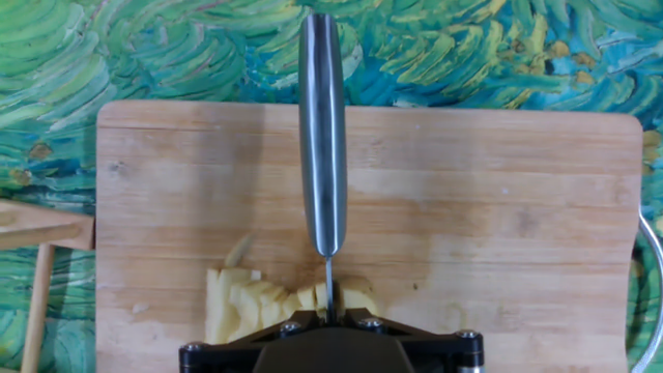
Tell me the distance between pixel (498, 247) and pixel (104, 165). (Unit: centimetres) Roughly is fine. About 25 centimeters, straight-line.
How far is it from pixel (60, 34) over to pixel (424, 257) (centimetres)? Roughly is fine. Approximately 27 centimeters.
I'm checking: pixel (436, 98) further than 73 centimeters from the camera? No
